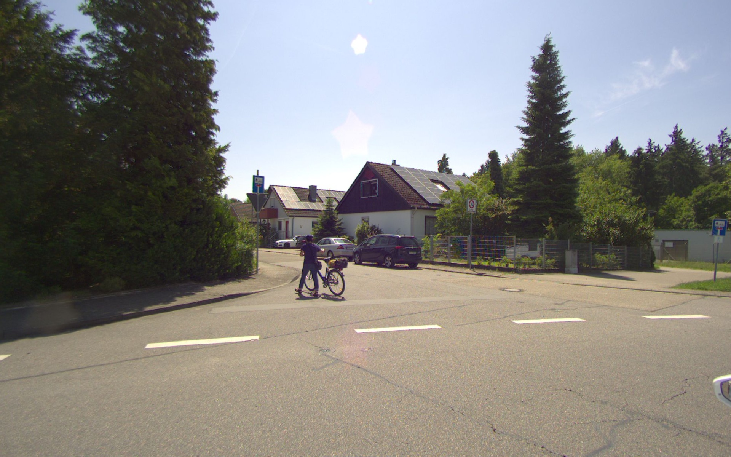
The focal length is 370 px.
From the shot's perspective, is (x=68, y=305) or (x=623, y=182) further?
(x=623, y=182)

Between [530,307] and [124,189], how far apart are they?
395 inches

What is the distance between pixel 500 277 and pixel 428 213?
1416 cm

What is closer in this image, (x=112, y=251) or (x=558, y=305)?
(x=558, y=305)

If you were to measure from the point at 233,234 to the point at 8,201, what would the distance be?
5.92 m

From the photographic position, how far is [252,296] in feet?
29.5

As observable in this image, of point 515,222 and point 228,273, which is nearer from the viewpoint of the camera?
point 228,273

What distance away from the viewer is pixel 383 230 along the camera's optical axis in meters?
29.0

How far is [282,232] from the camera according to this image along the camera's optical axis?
44.6m

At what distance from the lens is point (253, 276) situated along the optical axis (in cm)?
1235

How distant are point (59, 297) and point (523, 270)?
1581 centimetres

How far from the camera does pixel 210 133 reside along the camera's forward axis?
1100 centimetres

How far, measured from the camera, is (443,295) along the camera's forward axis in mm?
9399

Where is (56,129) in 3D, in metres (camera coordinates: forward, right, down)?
(8.79, -7.31, -2.29)

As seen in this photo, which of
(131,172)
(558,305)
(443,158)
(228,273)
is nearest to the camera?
(558,305)

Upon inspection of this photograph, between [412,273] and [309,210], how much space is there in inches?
1235

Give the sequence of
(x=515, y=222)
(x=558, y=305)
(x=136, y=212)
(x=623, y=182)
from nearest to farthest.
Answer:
(x=558, y=305)
(x=136, y=212)
(x=515, y=222)
(x=623, y=182)

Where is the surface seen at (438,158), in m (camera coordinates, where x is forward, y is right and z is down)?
(49.15, 9.21, -9.19)

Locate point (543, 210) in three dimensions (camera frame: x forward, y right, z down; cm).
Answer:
(2187, 1022, -114)

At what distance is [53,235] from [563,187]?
2322cm

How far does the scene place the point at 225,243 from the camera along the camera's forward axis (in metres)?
11.7

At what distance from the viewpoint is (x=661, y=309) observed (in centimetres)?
810

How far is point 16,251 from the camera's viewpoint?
24.7ft
